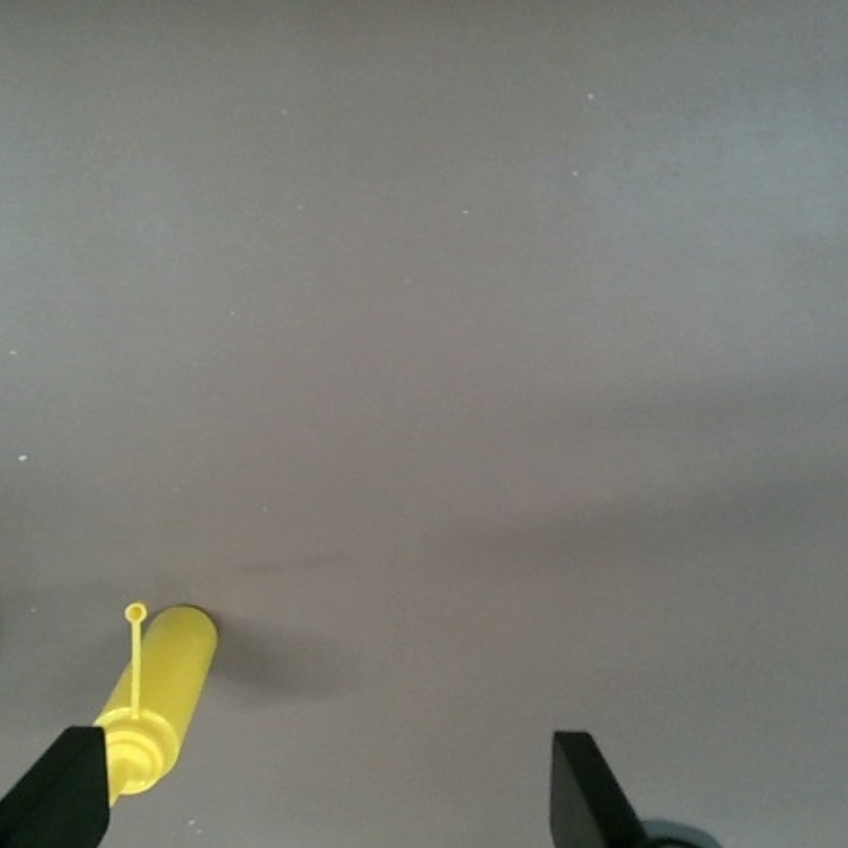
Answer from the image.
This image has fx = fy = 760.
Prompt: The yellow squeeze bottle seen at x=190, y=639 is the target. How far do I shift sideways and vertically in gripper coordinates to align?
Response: 0.108m to the left; 0.079m down

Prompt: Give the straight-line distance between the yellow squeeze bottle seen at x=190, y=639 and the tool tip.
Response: Roughly 0.326m

